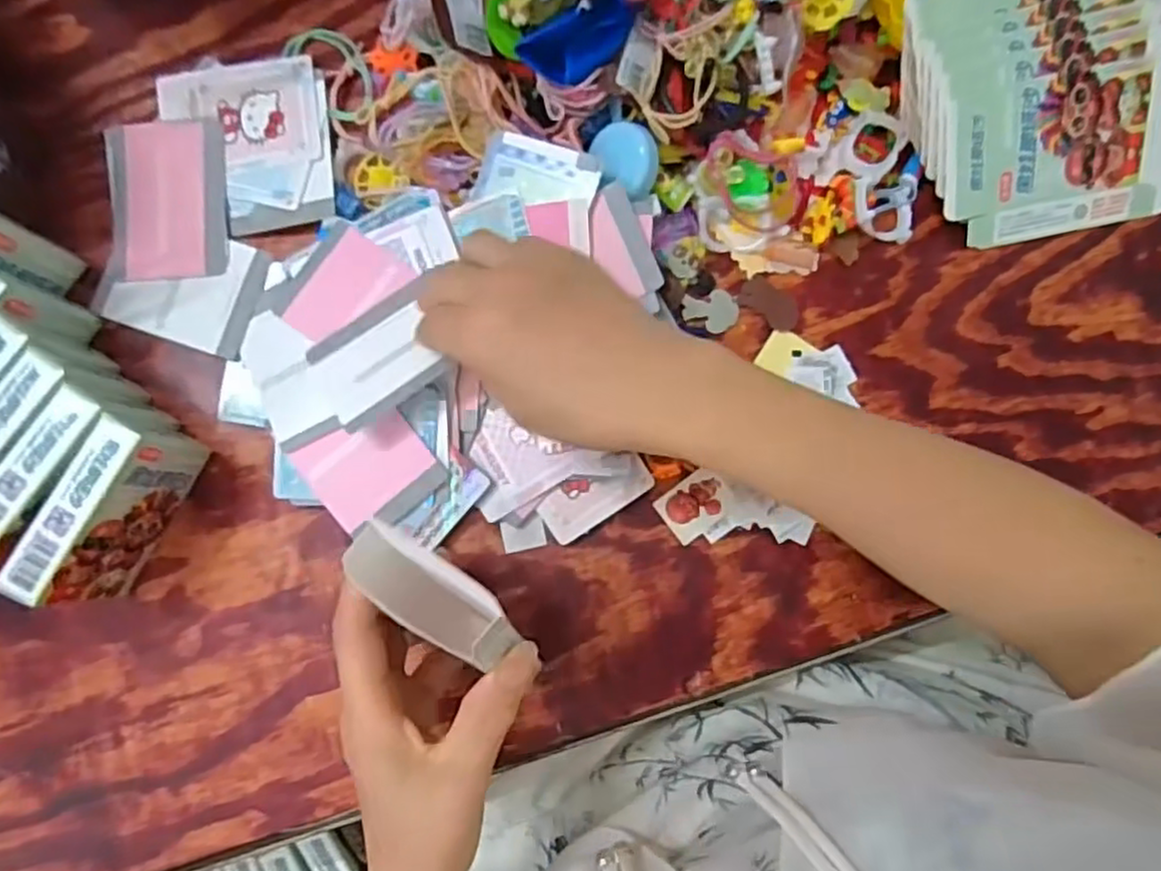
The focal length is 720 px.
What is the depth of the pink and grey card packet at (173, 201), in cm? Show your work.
Opposite edges: (160, 119), (160, 281)
Real size ≈ 8.9 cm
Apparent size = 281 - 119 = 162 px
Depth = focal length · real size / apparent size = 720 · 8.9 / 162 = 39.6 cm
